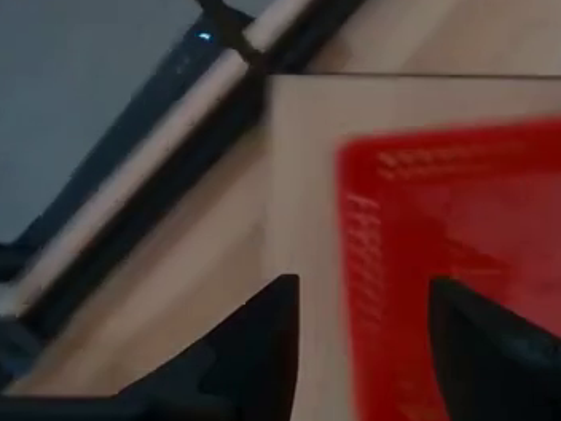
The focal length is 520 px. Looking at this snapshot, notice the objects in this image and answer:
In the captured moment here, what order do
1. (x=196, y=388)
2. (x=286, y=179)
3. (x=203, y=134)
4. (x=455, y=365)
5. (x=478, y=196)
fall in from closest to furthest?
(x=196, y=388), (x=455, y=365), (x=478, y=196), (x=286, y=179), (x=203, y=134)

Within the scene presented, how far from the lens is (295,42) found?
0.28 meters

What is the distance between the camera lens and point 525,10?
27.1cm

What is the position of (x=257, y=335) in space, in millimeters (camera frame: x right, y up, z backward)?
(-3, -18, -77)

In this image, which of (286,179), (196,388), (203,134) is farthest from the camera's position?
(203,134)

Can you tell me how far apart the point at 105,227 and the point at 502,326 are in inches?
10.11

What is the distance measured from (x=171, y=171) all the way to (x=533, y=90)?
0.19 metres

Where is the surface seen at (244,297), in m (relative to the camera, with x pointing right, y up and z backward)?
(-0.020, -0.049, -0.294)

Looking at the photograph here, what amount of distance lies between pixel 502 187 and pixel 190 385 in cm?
19.4

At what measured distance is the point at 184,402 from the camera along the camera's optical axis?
58 millimetres

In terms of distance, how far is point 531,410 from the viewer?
0.06 meters

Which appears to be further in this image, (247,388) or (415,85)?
(415,85)

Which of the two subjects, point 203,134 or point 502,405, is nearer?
point 502,405

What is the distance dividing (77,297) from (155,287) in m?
0.04

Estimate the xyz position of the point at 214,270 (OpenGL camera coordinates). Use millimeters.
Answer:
(-37, -34, -298)

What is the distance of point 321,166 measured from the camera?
248 millimetres

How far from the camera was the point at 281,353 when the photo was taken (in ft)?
0.26

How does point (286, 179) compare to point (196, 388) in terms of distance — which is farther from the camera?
point (286, 179)

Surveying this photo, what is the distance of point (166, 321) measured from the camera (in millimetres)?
301

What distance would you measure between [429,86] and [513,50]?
0.233 feet

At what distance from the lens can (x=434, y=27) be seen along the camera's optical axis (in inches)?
11.05

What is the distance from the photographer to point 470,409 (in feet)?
0.27
